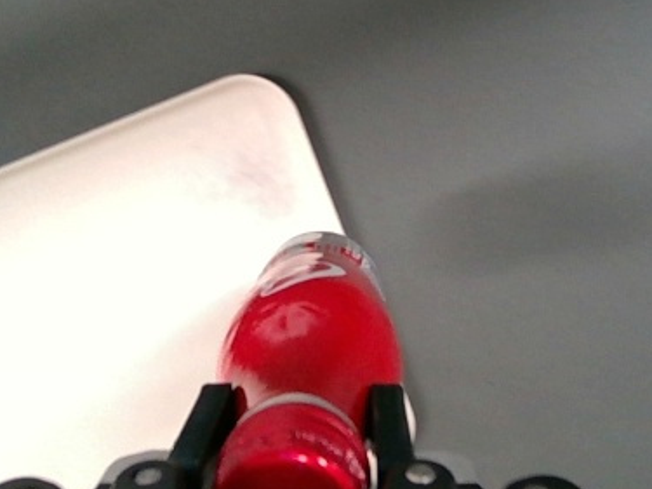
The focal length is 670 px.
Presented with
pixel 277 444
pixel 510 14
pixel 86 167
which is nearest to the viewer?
pixel 277 444

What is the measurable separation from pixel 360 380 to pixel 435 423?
0.303 metres

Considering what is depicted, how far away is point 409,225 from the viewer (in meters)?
0.407

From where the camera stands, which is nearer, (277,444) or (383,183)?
(277,444)

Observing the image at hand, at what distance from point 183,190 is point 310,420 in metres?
0.316

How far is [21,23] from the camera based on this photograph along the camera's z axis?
15.78 inches

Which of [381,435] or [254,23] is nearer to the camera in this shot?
[381,435]

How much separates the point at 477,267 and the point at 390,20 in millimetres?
157

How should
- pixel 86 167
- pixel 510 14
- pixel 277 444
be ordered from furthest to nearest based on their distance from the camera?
pixel 86 167 → pixel 510 14 → pixel 277 444

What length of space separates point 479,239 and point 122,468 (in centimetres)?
32.1

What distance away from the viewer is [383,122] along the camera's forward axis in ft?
1.301

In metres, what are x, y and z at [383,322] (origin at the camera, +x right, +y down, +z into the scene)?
(0.014, 0.019, 0.169)

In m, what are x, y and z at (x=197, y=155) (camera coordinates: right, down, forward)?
(-0.078, -0.054, 0.406)

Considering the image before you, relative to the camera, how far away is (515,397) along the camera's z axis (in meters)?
0.423

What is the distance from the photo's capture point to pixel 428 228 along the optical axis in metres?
0.406

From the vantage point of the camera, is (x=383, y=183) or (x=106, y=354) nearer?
(x=383, y=183)

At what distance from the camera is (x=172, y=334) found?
428 mm

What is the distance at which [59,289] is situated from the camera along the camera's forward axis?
0.428 metres

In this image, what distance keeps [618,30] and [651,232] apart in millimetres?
121

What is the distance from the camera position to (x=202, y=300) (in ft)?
1.386

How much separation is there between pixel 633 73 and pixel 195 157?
10.42 inches

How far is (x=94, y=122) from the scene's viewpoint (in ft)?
1.340

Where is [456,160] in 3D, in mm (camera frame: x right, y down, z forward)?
(78, -50, 398)
